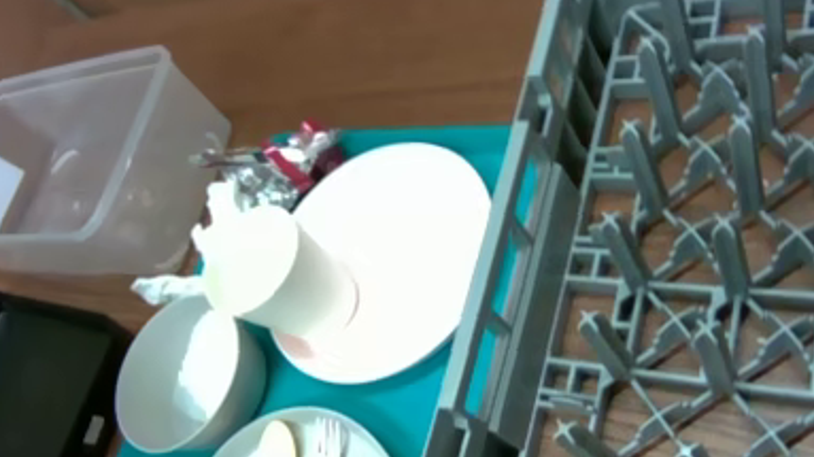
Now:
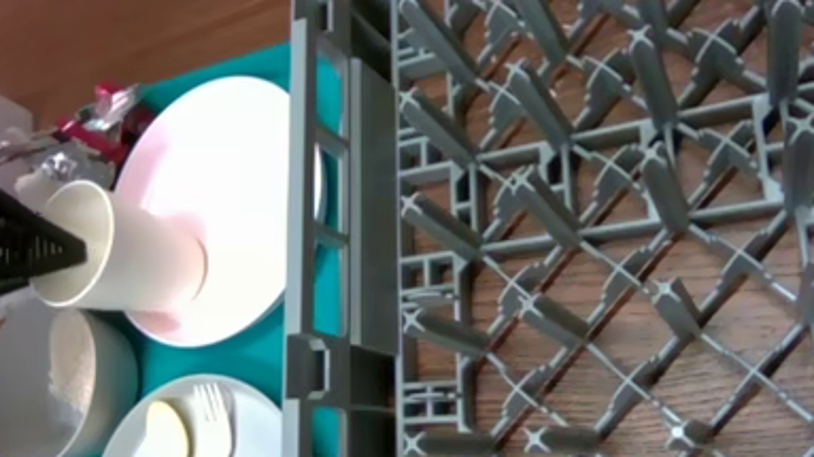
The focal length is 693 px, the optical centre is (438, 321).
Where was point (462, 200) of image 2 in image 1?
[622, 320]
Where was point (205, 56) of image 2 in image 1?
[402, 117]
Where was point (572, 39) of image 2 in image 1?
[769, 197]
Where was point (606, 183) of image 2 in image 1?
[775, 346]
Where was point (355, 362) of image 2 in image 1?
[487, 447]
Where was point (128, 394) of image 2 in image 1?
[251, 404]
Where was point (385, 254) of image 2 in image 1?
[536, 349]
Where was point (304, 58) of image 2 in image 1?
[518, 157]
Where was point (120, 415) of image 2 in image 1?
[240, 423]
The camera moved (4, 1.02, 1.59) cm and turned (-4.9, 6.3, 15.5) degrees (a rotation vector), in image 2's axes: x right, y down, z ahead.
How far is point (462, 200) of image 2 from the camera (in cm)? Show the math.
Same point in image 1: (622, 320)
Lens distortion: small
Corrected for the turn = (622, 320) rotated by (4.9, -6.3, -15.5) degrees = (530, 224)
Disparity in x = 530 - 462 = 68 px
Pixels from centre = 530 - 438 = 92 px
Depth = (focal length · move right - pixels from centre · move ahead) / disparity = (693 · 4 - 92 · 1.59) / 68 = (2772 - 146.28) / 68 = 2625.72 / 68 = 38.6 cm
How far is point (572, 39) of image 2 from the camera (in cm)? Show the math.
Same point in image 1: (769, 197)
Lens distortion: small
Corrected for the turn = (769, 197) rotated by (4.9, -6.3, -15.5) degrees = (636, 69)
Disparity in x = 636 - 572 = 64 px
Pixels from centre = 636 - 438 = 198 px
Depth = (focal length · move right - pixels from centre · move ahead) / disparity = (693 · 4 - 198 · 1.59) / 64 = (2772 - 314.82) / 64 = 2457.18 / 64 = 38.4 cm
